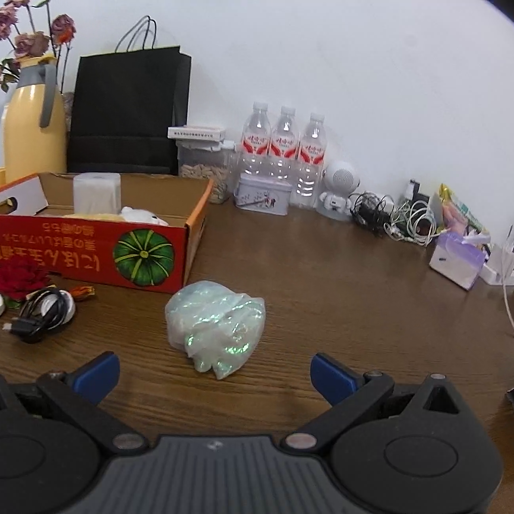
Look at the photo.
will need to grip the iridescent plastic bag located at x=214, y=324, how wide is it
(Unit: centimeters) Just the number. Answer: 6.3
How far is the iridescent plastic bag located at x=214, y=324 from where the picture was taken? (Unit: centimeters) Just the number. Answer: 17.6
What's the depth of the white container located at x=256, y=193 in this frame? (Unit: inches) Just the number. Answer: 21.4
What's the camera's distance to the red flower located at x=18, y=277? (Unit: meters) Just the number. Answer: 0.231
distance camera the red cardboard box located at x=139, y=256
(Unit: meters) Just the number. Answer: 0.259
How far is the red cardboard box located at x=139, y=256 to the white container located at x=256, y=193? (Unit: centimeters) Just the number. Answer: 35.4
